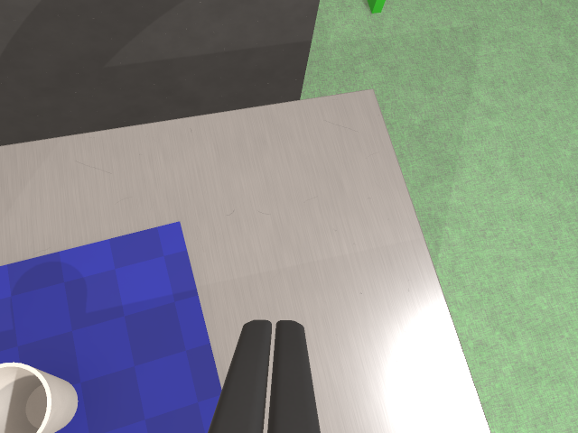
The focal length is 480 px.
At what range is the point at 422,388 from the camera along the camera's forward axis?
46.9cm

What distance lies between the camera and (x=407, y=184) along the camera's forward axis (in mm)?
1558

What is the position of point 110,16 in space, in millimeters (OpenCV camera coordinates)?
(-256, -287, 689)

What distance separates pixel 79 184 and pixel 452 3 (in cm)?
177.1

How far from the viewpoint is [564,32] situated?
184.4cm

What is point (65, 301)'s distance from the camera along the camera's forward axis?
46.4 centimetres

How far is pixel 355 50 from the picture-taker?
1721 millimetres

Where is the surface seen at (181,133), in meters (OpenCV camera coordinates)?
(-0.121, -0.093, 0.538)

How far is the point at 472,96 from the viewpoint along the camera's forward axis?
170.1cm

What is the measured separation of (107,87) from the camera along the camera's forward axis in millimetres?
832

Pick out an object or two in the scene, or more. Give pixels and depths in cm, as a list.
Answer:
- cup (14, 401): 41.0 cm

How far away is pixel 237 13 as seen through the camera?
74.1 cm

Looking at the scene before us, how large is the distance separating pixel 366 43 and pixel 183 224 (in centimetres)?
144.2

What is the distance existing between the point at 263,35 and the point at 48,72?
1.147 feet

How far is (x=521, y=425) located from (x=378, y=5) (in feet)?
4.801
